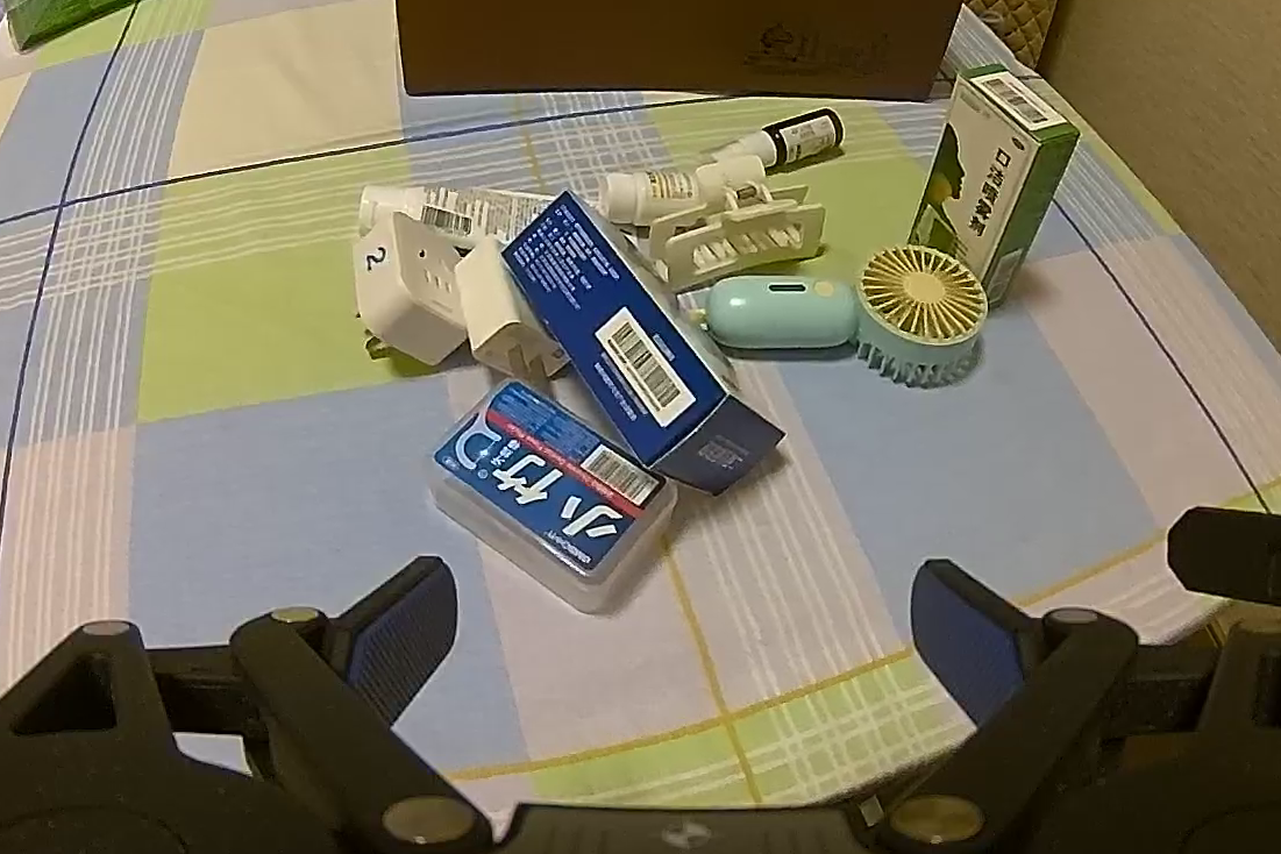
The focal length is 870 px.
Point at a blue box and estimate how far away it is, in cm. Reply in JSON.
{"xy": [634, 343], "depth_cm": 31.5}
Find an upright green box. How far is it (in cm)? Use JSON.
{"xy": [993, 180], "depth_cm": 37.6}
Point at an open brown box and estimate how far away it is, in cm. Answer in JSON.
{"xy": [678, 6], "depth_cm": 47.8}
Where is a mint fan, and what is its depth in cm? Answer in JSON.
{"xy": [923, 317], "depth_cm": 38.1}
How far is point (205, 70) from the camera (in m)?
0.504
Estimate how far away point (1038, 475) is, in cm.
37.5
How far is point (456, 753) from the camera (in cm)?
27.6
